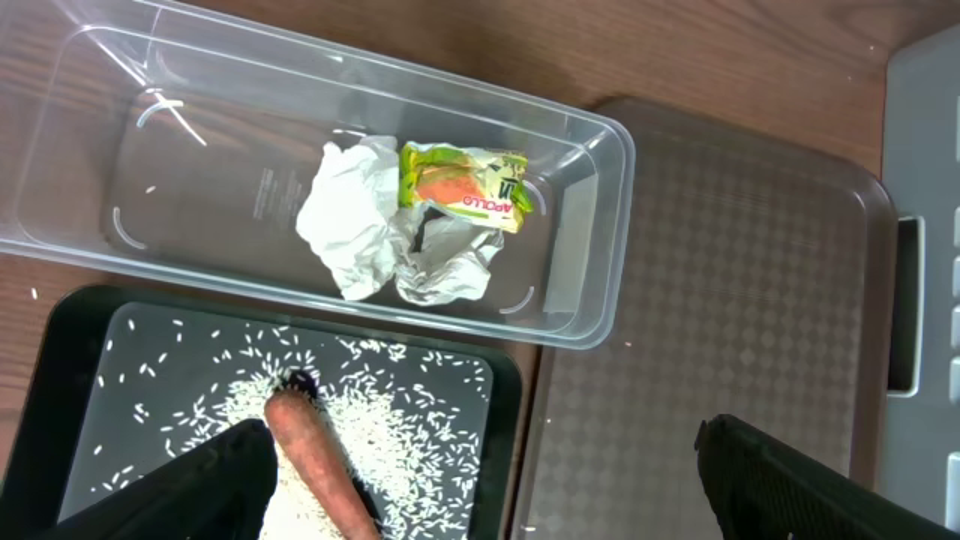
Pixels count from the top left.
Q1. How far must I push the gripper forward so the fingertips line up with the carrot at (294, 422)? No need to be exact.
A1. Around 15 centimetres forward.

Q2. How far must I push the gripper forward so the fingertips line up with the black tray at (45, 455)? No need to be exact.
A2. Around 13 centimetres forward.

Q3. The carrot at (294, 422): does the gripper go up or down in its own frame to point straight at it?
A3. Move the gripper down.

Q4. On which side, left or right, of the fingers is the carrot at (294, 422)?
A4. Confirmed: left.

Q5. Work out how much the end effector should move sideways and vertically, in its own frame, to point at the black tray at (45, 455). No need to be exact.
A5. Shift 25 centimetres left and 15 centimetres down.

